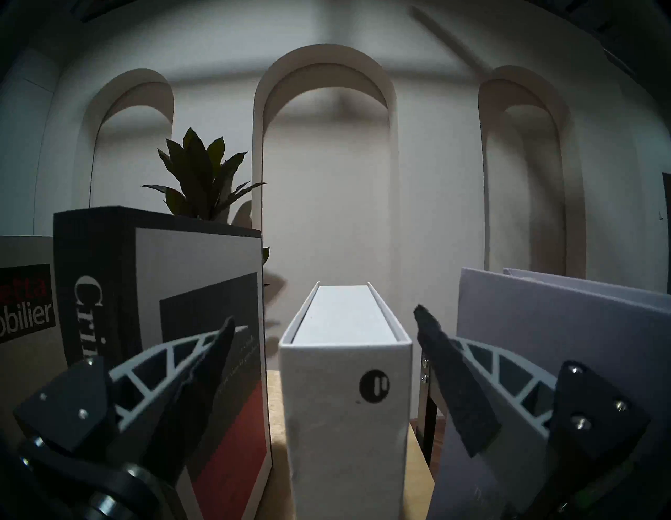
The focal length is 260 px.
Q1. Between the point at (205, 29) and the point at (213, 64), what's the distance in meters? Leave out the unit.
A1. 0.32

Q2. Depth to the point at (405, 53), please. (in meters) Leave out the unit.
A2. 1.32

Q3. Checking: how far is the point at (102, 297) from my camera right now in meters? Leave out the unit.
A3. 0.08

Q4. What's the range from the camera to the point at (213, 64) in meters? Leave out the unit.
A4. 1.32

Q5. Is the point at (205, 29) at a shallower depth than the point at (507, 126)? (yes/no)
A5. Yes.

